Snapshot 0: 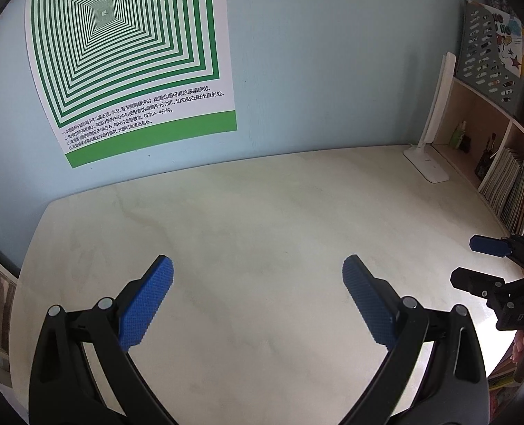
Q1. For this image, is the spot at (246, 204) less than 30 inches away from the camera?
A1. yes

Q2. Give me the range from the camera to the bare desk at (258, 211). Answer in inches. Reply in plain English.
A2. The photo places the bare desk at (258, 211) at a depth of 18 inches.

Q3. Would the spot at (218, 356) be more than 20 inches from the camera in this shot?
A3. no

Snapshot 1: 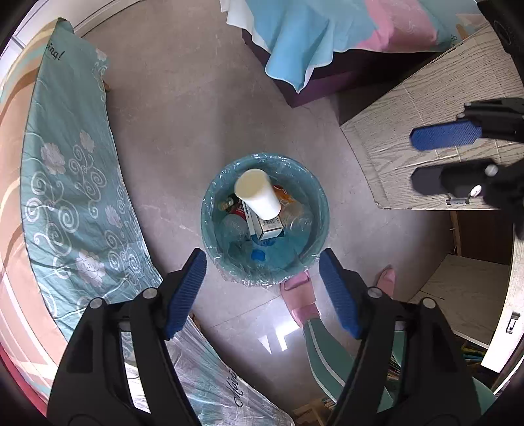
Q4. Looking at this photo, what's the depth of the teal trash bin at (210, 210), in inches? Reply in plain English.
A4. The estimated depth of the teal trash bin at (210, 210) from the camera is 15 inches.

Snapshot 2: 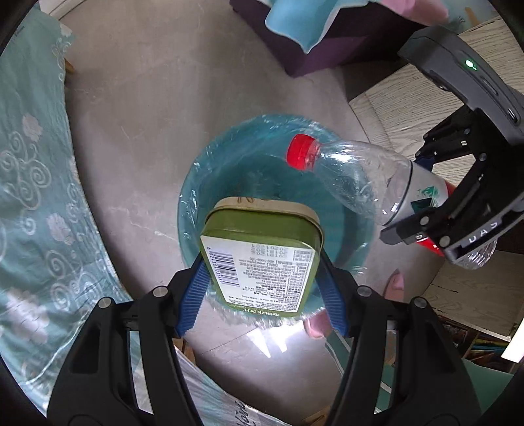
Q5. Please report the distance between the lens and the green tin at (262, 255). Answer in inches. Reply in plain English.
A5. The distance between the camera and the green tin at (262, 255) comes out to 4 inches.

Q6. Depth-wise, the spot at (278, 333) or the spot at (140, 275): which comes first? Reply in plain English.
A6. Between the spot at (140, 275) and the spot at (278, 333), the nearer to the camera turns out to be the spot at (140, 275).

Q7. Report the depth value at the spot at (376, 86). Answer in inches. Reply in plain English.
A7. From where the picture was taken, the spot at (376, 86) is about 16 inches away.

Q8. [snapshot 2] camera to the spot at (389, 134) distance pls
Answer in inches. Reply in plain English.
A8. The range from the camera to the spot at (389, 134) is 18 inches.

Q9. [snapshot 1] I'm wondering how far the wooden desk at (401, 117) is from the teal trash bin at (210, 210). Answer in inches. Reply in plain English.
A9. Taking depth into account, the teal trash bin at (210, 210) and the wooden desk at (401, 117) are 20 inches apart.

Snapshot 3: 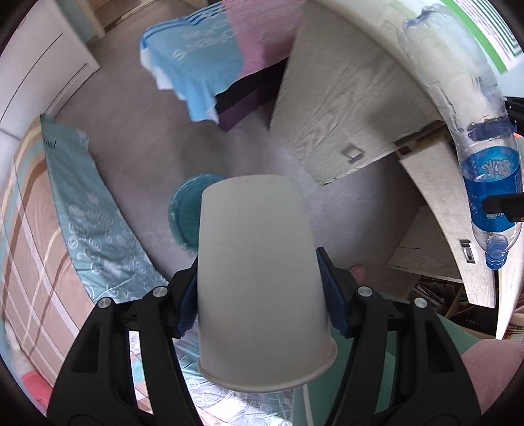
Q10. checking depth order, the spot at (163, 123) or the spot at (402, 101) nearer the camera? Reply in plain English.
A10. In the comparison between the spot at (163, 123) and the spot at (402, 101), the closer to the camera is the spot at (402, 101).

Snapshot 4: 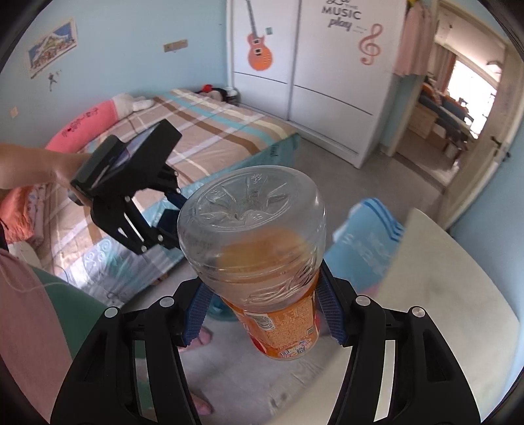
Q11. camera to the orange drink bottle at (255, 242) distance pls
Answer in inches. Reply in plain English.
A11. The photo places the orange drink bottle at (255, 242) at a depth of 3 inches.

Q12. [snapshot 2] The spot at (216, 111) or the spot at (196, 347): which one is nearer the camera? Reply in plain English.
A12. Between the spot at (196, 347) and the spot at (216, 111), the nearer to the camera turns out to be the spot at (216, 111).

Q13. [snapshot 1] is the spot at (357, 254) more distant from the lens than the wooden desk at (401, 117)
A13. yes

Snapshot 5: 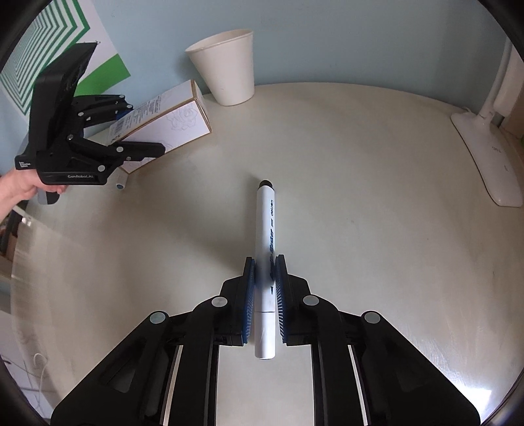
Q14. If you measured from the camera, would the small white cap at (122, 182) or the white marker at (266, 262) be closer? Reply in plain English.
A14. Between the white marker at (266, 262) and the small white cap at (122, 182), the nearer to the camera turns out to be the white marker.

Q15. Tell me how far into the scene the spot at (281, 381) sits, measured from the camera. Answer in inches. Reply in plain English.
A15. The scene depth at the spot at (281, 381) is 4 inches.

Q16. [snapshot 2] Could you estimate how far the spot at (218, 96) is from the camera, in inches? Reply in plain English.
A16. The spot at (218, 96) is at a depth of 18 inches.

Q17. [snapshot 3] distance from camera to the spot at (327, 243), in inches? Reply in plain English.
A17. In camera coordinates, the spot at (327, 243) has a depth of 34 inches.

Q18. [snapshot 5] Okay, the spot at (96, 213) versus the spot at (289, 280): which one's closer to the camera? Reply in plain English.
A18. Of the spot at (289, 280) and the spot at (96, 213), the one nearer the lens is the spot at (289, 280).

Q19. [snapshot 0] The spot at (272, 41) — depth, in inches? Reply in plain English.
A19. The depth of the spot at (272, 41) is 13 inches.

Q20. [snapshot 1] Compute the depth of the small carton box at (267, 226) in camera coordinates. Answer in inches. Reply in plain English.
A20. By my estimate, the small carton box at (267, 226) is 18 inches from the camera.

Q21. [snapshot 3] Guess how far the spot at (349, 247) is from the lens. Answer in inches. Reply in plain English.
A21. The range from the camera to the spot at (349, 247) is 35 inches.

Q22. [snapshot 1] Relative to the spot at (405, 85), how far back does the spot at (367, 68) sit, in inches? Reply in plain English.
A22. Depth-wise, the spot at (367, 68) exceeds the spot at (405, 85) by 5 inches.

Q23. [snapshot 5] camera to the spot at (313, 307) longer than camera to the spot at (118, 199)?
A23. no

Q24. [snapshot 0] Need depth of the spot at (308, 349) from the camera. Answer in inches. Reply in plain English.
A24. The z-distance from the camera to the spot at (308, 349) is 10 inches.

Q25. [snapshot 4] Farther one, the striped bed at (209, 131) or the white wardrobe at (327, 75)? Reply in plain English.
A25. Depth comparison of the striped bed at (209, 131) and the white wardrobe at (327, 75): the farther is the white wardrobe.

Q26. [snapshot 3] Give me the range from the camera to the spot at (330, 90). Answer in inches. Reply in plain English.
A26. Relative to the camera, the spot at (330, 90) sits at a depth of 15 inches.

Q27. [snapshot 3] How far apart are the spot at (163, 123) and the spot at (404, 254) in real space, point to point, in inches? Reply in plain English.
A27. The segment joining the spot at (163, 123) and the spot at (404, 254) has a length of 54 inches.

